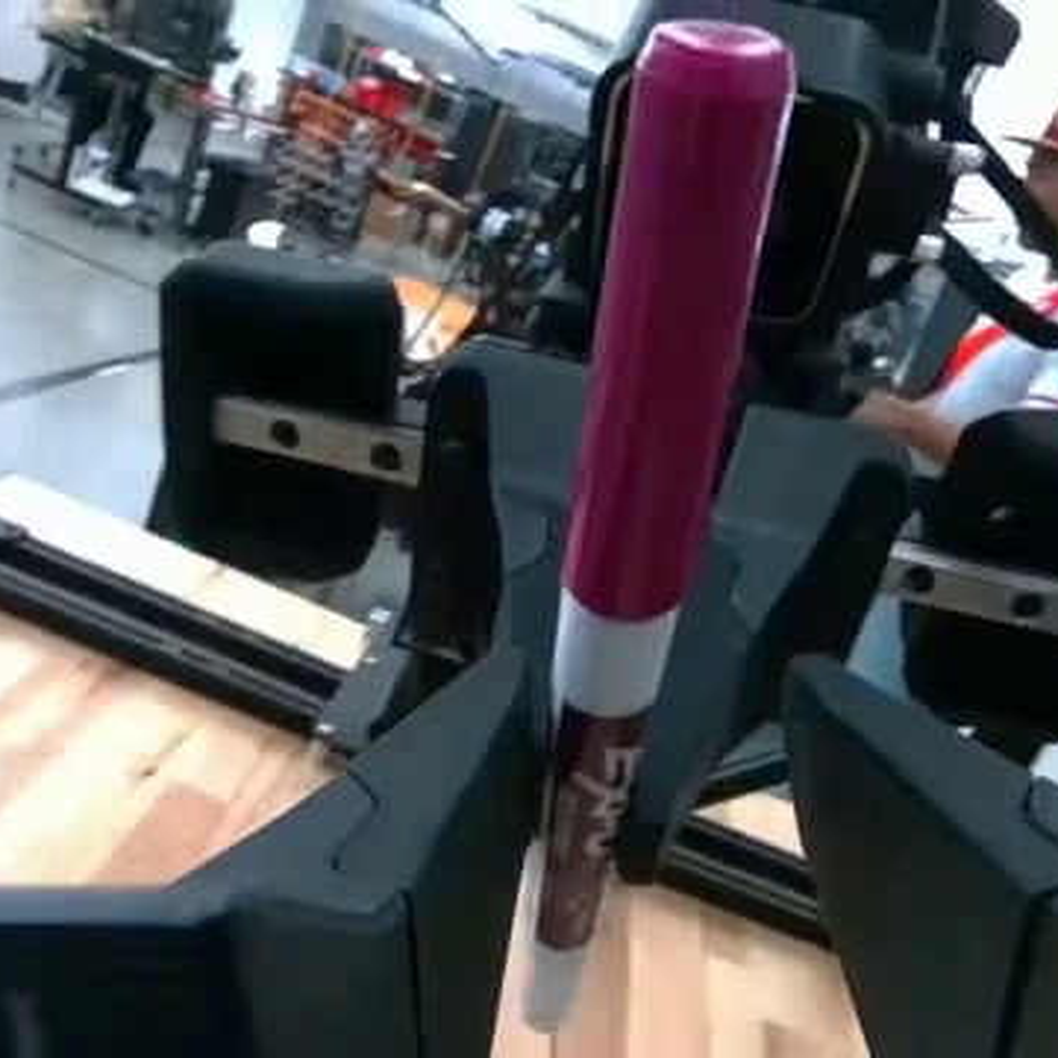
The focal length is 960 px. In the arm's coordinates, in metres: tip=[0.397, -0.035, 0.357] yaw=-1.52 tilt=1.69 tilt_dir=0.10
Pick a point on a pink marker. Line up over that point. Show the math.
Pink marker: pixel (715, 74)
Spot straight below the gripper: (628, 798)
Gap right in the picture ≈ -0.026 m (measured parallel to the ground, though from here the point appears right of the landing spot)
Gap up in the picture ≈ -0.035 m (measured parallel to the ground, though from here the point appears above the landing spot)
Picture right, in the arm's axes = (cos(yaw), sin(yaw)) = (cos(-1.52), sin(-1.52)) = (0.051, -0.999)
Picture up, in the arm's axes = (-sin(yaw), cos(yaw)) = (0.999, 0.051)
Move = gap right · picture right + gap up · picture up = -0.026 · (0.051, -0.999) + (-0.035) · (0.999, 0.051) = (-0.036, 0.024) m
Goal = tip + move = (0.397, -0.035) + (-0.036, 0.024) = (0.361, -0.011) m
Distance to move = √((-0.036)² + 0.024²) = 0.043 m
Lined up before the move (within 0.02 m)? 0.043 ≥ 0.02, so no
